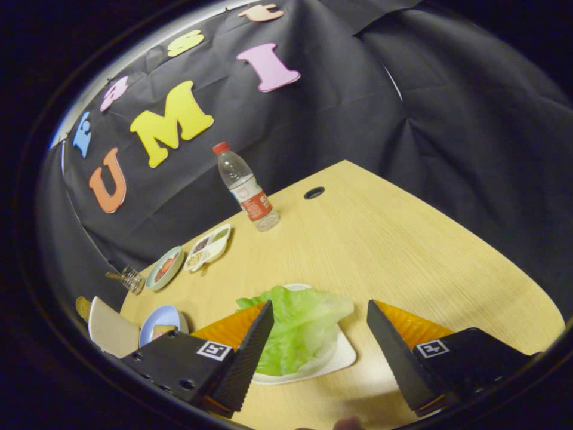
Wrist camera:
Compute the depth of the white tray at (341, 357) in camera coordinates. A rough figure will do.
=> About 117mm
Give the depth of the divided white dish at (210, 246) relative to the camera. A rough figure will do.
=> About 484mm
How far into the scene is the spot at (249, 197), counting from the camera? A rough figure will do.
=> About 400mm
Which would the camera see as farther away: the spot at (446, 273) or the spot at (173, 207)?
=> The spot at (173, 207)
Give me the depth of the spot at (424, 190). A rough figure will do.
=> About 738mm
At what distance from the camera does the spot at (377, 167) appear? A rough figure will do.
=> About 738mm
